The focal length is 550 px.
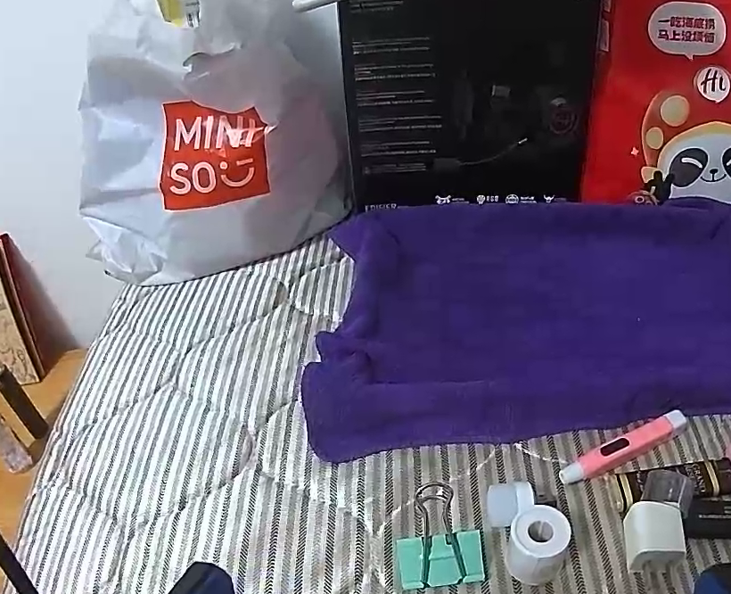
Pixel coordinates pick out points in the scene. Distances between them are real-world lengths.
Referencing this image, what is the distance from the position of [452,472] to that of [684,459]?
139mm

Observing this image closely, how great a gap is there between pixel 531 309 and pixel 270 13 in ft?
0.963

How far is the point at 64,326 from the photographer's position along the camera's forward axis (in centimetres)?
72.9

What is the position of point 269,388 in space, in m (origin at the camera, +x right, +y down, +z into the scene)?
(-0.065, 0.059, 0.362)

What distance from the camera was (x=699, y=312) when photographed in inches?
14.33

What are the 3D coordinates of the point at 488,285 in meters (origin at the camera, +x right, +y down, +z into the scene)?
(0.093, -0.009, 0.411)

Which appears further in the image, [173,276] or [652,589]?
[173,276]

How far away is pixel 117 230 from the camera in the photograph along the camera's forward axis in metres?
0.453

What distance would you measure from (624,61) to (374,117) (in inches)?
8.35

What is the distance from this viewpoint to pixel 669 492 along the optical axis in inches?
8.93

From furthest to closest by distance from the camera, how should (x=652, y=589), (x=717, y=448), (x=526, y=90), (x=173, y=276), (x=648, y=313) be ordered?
(x=173, y=276) → (x=526, y=90) → (x=648, y=313) → (x=717, y=448) → (x=652, y=589)

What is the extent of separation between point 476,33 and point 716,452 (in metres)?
0.357

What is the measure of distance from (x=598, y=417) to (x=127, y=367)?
345 millimetres

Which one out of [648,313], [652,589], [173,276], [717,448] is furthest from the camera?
[173,276]

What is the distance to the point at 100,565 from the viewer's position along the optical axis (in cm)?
26.9

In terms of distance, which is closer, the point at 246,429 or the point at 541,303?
the point at 246,429

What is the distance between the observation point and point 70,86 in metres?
0.538

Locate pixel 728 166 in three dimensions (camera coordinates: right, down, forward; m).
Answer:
(0.324, -0.139, 0.418)

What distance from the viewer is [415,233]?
1.468 ft

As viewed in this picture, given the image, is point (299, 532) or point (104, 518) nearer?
point (299, 532)

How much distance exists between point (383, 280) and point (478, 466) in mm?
157

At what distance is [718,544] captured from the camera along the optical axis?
222 millimetres

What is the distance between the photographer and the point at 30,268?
672mm
